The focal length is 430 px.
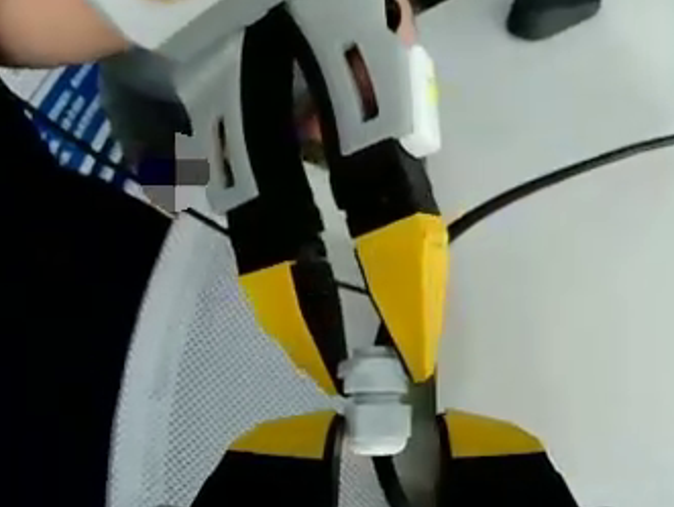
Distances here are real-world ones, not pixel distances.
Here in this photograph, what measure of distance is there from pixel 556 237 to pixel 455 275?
0.076 m

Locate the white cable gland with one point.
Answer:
(377, 400)

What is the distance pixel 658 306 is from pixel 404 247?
18.3 cm

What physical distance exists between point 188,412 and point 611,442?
24.2cm

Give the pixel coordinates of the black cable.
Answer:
[389, 485]

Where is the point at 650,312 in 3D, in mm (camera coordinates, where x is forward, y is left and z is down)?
(195, -174, 39)

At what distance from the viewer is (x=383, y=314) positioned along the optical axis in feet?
0.387

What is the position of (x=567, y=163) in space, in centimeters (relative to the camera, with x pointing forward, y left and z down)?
(27.0, -16.3, -6.1)

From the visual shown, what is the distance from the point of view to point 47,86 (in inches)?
40.19

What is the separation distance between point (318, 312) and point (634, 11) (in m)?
0.379

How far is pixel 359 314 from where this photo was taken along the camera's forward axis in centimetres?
30.1

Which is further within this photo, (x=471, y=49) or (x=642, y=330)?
(x=471, y=49)

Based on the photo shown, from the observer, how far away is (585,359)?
0.211 metres

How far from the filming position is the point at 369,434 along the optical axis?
0.116 m

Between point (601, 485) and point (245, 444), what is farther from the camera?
point (601, 485)

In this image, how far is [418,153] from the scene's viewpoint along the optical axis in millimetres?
116

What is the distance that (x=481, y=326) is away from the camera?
26.5cm

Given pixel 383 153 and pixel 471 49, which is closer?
pixel 383 153

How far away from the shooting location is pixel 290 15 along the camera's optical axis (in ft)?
0.410
